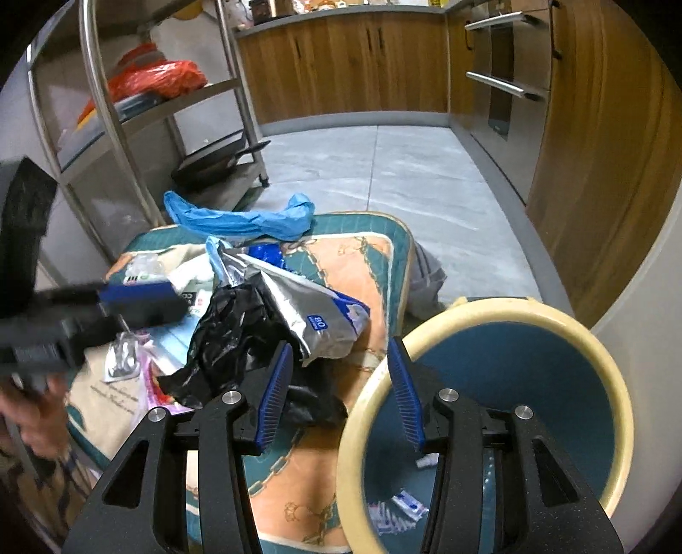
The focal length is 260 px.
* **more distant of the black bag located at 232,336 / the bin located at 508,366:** bin
